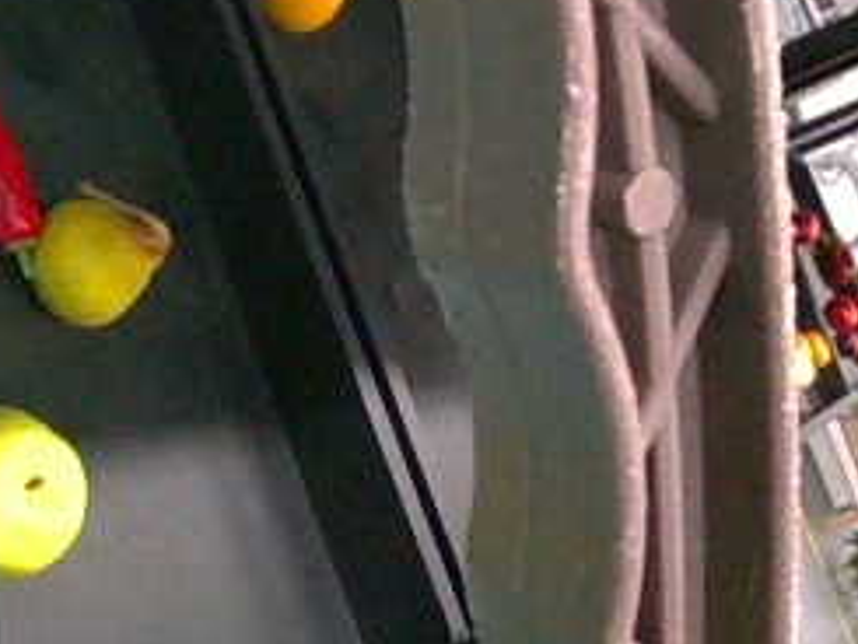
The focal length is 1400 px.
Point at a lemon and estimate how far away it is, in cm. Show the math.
Position in the image: (96, 260)
Endpoints: (70, 319), (121, 200)
Size in pixels = √((121 - 70)² + (319 - 200)²) = 129 px
Actual size ≈ 7.0 cm
Distance = focal length × actual size / size in pixels = 1400 × 7.0 / 129 = 76.0 cm
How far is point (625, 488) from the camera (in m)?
0.06
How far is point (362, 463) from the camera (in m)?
0.93
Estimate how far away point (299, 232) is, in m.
0.94
